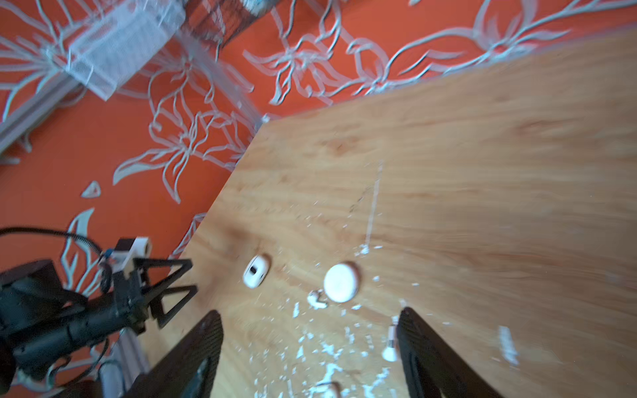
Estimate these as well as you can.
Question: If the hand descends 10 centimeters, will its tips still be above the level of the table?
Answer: yes

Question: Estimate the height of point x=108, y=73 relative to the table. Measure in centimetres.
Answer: Its height is 37.1 centimeters.

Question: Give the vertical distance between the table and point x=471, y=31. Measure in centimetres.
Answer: It's 4.4 centimeters up.

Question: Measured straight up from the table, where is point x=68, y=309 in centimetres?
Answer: Its height is 21.1 centimeters.

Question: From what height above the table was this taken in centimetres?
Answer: The camera is at 30.4 centimeters.

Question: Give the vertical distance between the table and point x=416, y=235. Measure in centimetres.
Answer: It's 0.0 centimeters up.

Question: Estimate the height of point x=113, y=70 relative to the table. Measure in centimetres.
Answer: It's 36.9 centimeters up.

